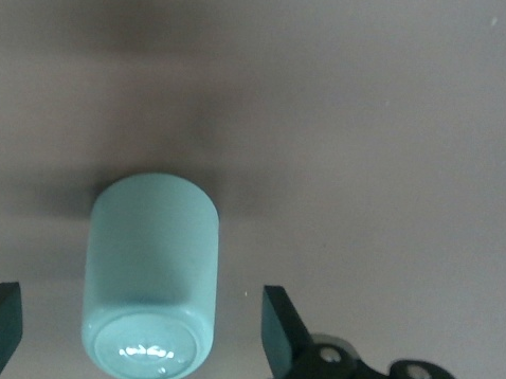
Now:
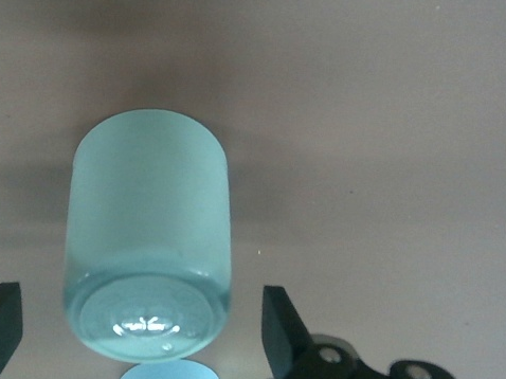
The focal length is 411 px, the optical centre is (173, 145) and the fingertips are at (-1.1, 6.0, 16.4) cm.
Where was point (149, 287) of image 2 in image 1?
[149, 322]
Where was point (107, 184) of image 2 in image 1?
[119, 238]
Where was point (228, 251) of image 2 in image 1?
[213, 296]
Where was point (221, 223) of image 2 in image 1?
[209, 274]
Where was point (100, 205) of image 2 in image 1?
[112, 255]
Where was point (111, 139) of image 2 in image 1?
[123, 199]
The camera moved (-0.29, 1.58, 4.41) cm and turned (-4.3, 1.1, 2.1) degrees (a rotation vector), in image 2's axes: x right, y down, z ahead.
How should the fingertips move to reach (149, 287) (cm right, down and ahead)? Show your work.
In image 1: (149, 322)
Lens distortion: small
Corrected for the turn = (149, 322) rotated by (4.3, -1.1, -2.1) degrees = (148, 288)
Parallax in x = 148 - 149 = -1 px, too small to triangulate
Depth ≈ 12.5 cm
Right of the camera = (x - centre x) × depth / focal length = (149 - 173) × 12.5 / 411 = -0.7 cm
Down from the camera = (y - centre y) × depth / focal length = (287 - 145) × 12.5 / 411 = 4.3 cm
Offset = (right, down, depth) - fingertips = (-0.7, 4.3, 12.5) - (-1.1, 6.0, 16.4) = (0.4, -1.7, -3.9) cm
Between the fingers? no
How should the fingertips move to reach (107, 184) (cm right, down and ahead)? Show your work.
In image 1: (119, 238)
Lens distortion: small
Corrected for the turn = (119, 238) rotated by (4.3, -1.1, -2.1) degrees = (115, 208)
Parallax in y = 208 - 184 = 24 px
Pixels from centre = 208 - 145 = 63 px
Depth = (focal length × move down - pixels from centre × move ahead) / parallax = (411 × 1.58 - 63 × 4.41) / 24 = (649.38 - 277.83) / 24 = 371.55 / 24 = 15.5 cm
Right of the camera = (x - centre x) × depth / focal length = (107 - 173) × 15.5 / 411 = -2.5 cm
Down from the camera = (y - centre y) × depth / focal length = (184 - 145) × 15.5 / 411 = 1.5 cm
Offset = (right, down, depth) - fingertips = (-2.5, 1.5, 15.5) - (-1.1, 6.0, 16.4) = (-1.4, -4.5, -0.9) cm
Between the fingers? no
